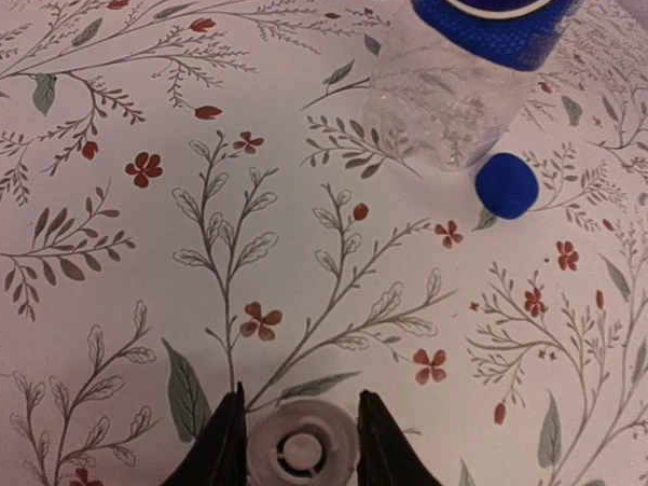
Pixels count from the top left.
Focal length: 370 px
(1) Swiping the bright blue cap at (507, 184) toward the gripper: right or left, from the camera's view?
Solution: left
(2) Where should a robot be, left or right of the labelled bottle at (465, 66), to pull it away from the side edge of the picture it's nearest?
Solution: left
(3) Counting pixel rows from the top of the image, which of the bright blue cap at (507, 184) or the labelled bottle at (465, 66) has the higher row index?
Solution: the bright blue cap
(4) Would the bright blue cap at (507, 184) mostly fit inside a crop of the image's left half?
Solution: no
